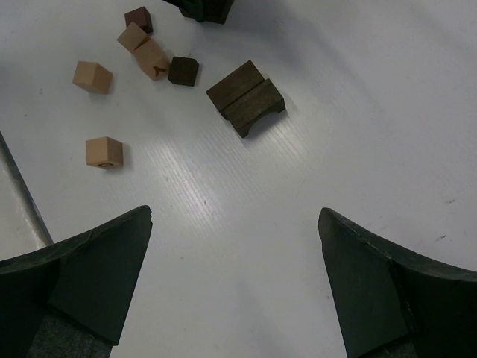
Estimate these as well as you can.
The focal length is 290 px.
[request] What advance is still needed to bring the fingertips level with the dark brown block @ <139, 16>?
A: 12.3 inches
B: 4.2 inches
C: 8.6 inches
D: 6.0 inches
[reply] A
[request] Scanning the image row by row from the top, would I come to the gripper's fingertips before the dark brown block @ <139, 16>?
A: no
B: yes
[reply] A
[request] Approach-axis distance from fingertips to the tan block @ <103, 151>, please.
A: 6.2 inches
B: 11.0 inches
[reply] A
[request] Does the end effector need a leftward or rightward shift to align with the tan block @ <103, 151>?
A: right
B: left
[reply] B
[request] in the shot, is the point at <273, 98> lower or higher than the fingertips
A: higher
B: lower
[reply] A
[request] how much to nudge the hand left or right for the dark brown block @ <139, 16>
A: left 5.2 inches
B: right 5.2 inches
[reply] A
